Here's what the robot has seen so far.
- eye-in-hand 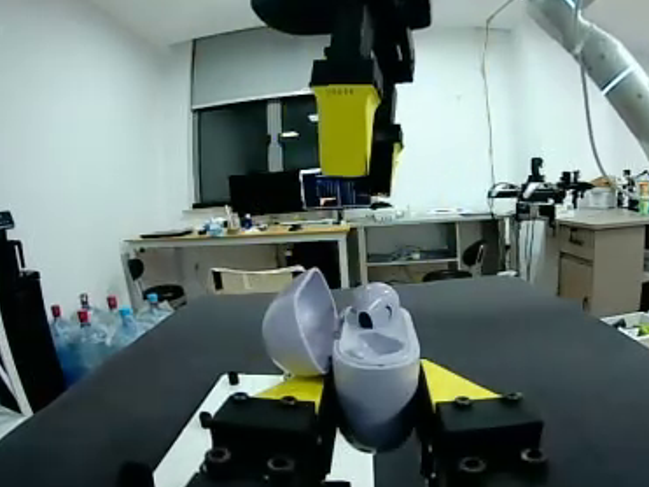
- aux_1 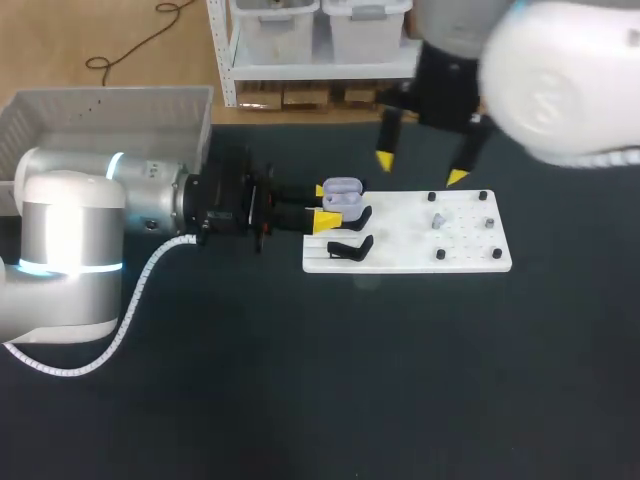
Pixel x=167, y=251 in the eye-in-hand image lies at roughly 2.89 m from the camera.
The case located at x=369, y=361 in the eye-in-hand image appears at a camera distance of 0.10 m.
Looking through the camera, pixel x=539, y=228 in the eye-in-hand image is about 2.03 m away.
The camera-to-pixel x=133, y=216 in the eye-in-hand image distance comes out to 2.65 m.
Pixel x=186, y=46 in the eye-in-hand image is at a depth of 2.99 m.
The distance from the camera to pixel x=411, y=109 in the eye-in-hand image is 2.85 m.
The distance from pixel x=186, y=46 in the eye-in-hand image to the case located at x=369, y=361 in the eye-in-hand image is 3.71 m.
